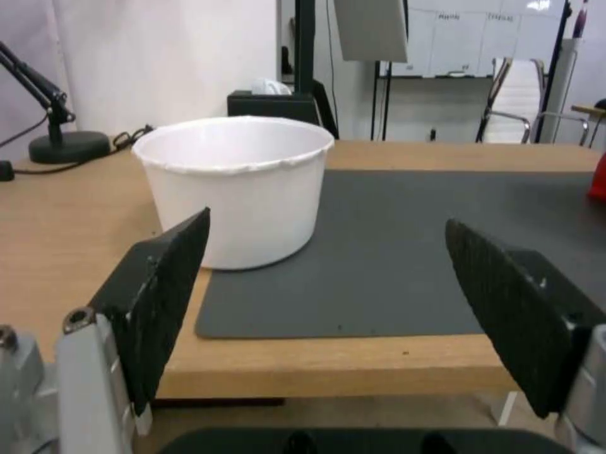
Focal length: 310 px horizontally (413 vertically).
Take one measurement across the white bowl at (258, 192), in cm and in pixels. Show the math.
Real size ≈ 17.3 cm
Edge pixels: (153, 192), (319, 192)
Size in pixels = 319 - 153 = 166 px
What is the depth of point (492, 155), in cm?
74.8
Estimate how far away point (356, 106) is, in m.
3.06
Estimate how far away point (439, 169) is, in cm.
63.6
